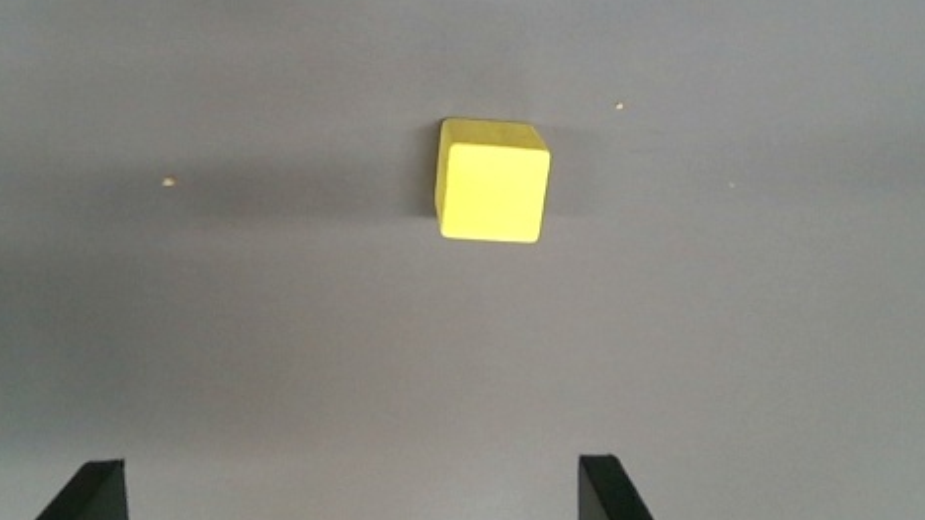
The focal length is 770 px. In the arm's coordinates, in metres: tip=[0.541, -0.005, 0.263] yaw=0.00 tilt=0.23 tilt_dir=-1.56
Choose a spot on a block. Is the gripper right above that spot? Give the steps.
Block: at (493, 182)
Where the gripper would land: (376, 133)
Offset right in the picture ~ 0.058 m
Offset up in the picture ~ -0.013 m
Picture right, in the arm's axes = (cos(yaw), sin(yaw)) = (cos(0.00), sin(0.00)) = (1.000, 0.000)
Picture up, in the arm's axes = (-sin(yaw), cos(yaw)) = (0.000, 1.000)
Move = offset right * picture right + offset up * picture up = 0.058 * (1.000, 0.000) + (-0.013) * (0.000, 1.000) = (0.058, -0.013) m
Goal = tip + move = (0.541, -0.005) + (0.058, -0.013) = (0.599, -0.018) m
Distance to move = sqrt(0.058**2 + (-0.013)**2) = 0.059 m
Lined up (within 0.02 m)? 0.059 >= 0.02, so no
